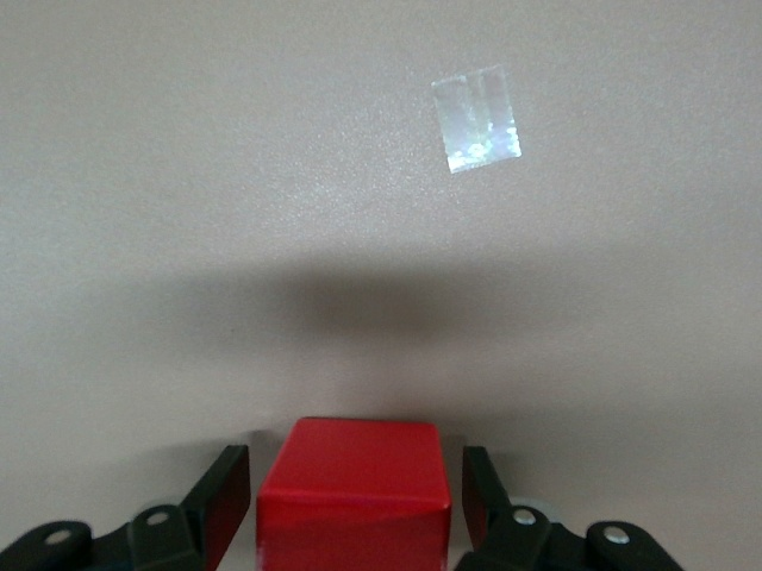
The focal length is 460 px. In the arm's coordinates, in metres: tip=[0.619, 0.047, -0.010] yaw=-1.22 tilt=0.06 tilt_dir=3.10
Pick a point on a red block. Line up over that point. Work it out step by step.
Red block: at (353, 499)
Where the gripper would land: (355, 464)
Gap right in the image ≈ 0.003 m
Gap up in the image ≈ 0.018 m (measured in the arm's xy plane; from this camera angle, the point appears below the landing spot)
Image right, in the arm's axes = (cos(yaw), sin(yaw)) = (cos(-1.22), sin(-1.22)) = (0.344, -0.939)
Image up, in the arm's axes = (-sin(yaw), cos(yaw)) = (0.939, 0.344)
Move = gap right × image right + gap up × image up = 0.003 × (0.344, -0.939) + 0.018 × (0.939, 0.344) = (0.018, 0.003) m
Target = tip + move = (0.619, 0.047) + (0.018, 0.003) = (0.637, 0.050) m
Distance to move = √(0.018² + 0.003²) = 0.018 m
Lined up already (within 0.02 m)? 0.018 < 0.02, so yes
